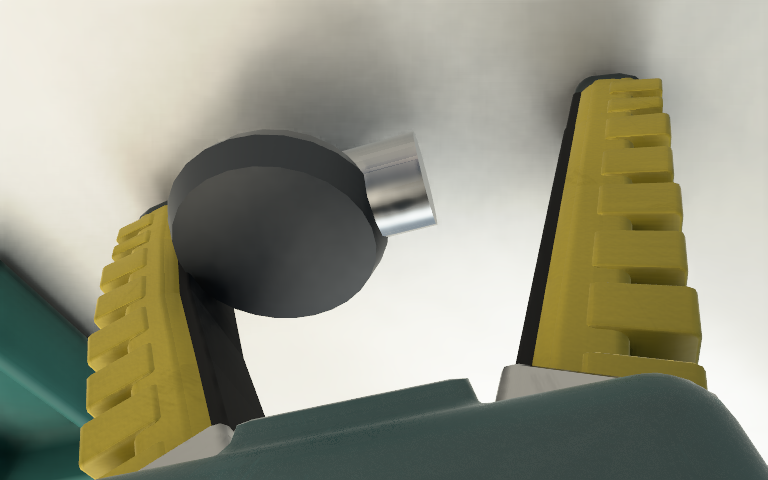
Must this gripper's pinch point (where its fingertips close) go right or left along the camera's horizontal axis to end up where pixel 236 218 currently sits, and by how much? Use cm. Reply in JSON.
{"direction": "left", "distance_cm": 2.9}

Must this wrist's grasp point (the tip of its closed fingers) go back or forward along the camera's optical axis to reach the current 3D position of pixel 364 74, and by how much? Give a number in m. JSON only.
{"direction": "back", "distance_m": 0.019}

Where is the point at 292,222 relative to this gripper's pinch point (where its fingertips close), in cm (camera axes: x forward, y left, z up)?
(-3.9, 1.8, -1.2)

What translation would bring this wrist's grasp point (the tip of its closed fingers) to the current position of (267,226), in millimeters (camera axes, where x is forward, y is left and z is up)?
(-38, 23, -13)

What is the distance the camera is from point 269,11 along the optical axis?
4.36 inches

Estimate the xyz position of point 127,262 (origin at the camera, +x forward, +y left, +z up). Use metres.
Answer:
(0.116, 0.061, -0.005)

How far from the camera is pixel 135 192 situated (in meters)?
0.141

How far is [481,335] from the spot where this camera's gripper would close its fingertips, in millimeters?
81

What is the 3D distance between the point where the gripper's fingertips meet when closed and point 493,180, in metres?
0.033

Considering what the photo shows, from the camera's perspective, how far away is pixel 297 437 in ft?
0.190

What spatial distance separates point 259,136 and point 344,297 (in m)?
0.043

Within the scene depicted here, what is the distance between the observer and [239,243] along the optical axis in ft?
0.341

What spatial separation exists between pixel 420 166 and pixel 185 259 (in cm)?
5.5

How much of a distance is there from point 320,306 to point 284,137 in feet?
0.140

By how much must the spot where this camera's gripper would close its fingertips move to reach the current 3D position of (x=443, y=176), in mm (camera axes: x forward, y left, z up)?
(1, -18, 3)

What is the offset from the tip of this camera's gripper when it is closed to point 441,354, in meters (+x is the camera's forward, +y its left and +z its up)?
(0.056, -0.024, -0.062)

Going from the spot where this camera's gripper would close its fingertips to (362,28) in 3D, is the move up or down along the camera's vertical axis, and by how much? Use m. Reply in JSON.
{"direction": "up", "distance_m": 0.034}

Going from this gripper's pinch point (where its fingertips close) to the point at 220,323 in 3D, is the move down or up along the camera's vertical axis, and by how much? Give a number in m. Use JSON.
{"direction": "down", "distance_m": 0.035}

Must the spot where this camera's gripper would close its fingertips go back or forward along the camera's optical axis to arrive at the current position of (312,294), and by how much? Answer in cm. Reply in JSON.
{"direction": "back", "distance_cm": 2.5}

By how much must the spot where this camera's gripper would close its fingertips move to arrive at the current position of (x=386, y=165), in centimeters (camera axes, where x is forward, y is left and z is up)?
(-3.7, -0.2, 0.0)
